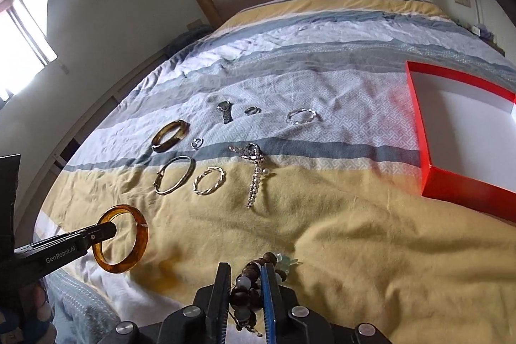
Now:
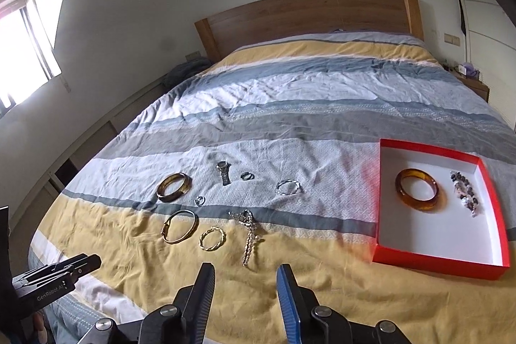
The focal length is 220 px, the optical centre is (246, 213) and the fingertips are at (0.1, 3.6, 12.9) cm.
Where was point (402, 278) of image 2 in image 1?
[465, 219]
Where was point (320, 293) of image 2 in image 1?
[355, 242]
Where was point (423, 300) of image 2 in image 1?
[490, 252]
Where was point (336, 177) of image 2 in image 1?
[360, 103]
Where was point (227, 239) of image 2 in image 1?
[227, 179]
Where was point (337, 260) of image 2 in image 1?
[376, 195]
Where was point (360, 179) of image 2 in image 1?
[389, 104]
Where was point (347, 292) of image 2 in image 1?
[393, 239]
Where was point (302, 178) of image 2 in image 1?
[319, 106]
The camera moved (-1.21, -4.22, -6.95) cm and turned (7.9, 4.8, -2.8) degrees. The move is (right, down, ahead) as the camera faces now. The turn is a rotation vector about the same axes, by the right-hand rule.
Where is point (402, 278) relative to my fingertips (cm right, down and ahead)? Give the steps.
In image 1: (465, 219)
Lens distortion: too large to triangulate
Depth by eye ≈ 18.6 cm
Right of the camera ≈ 16.9 cm
Down from the camera ≈ 7.0 cm
From the fingertips = (right, down, depth) − fingertips = (16.9, 7.0, 18.6) − (0.1, 3.6, 12.9) = (16.8, 3.4, 5.7) cm
Is that point where the fingertips would close? no
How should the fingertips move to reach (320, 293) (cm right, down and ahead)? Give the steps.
In image 1: (355, 242)
Lens distortion: too large to triangulate
Depth by eye ≈ 21.8 cm
Right of the camera ≈ 8.1 cm
Down from the camera ≈ 8.6 cm
From the fingertips = (right, down, depth) − fingertips = (8.1, 8.6, 21.8) − (0.1, 3.6, 12.9) = (8.0, 5.0, 8.9) cm
Is that point where the fingertips would close? no
